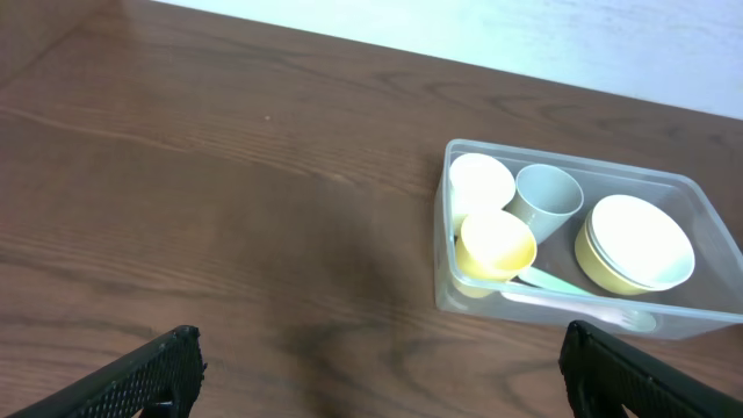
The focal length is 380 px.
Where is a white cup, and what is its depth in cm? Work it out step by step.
Location: (483, 184)
Edges: (450, 195), (514, 191)
Apparent size = sqrt((514 - 450)^2 + (195 - 191)^2) = 64 px
Actual size: about 7.3 cm
Distance = focal length * actual size / apparent size = 380 * 7.3 / 64 = 43.3 cm
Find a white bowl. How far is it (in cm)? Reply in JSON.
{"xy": [641, 243], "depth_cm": 44.7}
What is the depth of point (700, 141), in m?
0.670
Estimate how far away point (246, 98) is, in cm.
58.3
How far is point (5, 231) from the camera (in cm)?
40.7
